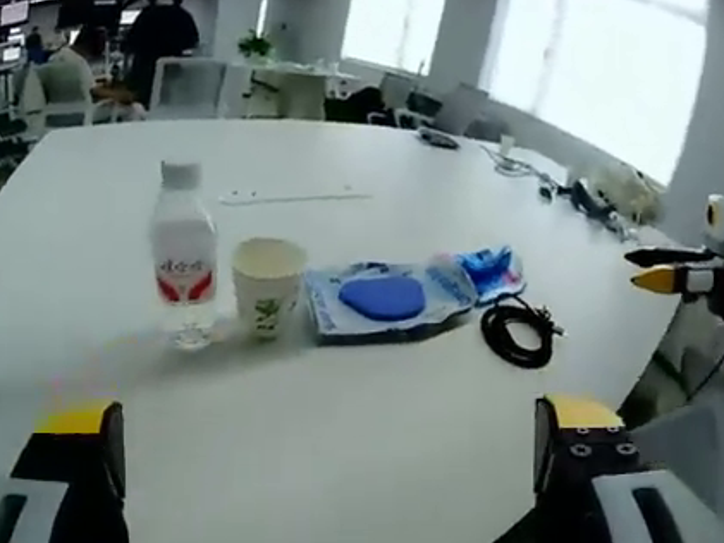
Question: I'd like to know the width of the paper cup near (267, 289).
Answer: 2.4 inches

Question: How long is the paper cup near (267, 289) in actual size?
Answer: 3.9 inches

Question: Based on this photo, what's the distance between the blue packet near (484, 268) and the big white table near (300, 396)?
Answer: 13.1 inches

Question: Quick one: depth of the office near (40, 85)?
Answer: 68.8 inches

